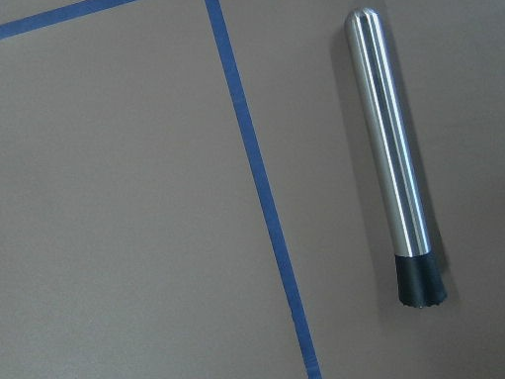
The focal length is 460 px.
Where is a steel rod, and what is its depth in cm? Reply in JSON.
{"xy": [393, 160], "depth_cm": 32.0}
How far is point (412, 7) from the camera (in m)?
0.329
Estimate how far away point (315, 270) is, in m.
0.340
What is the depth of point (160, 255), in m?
0.340
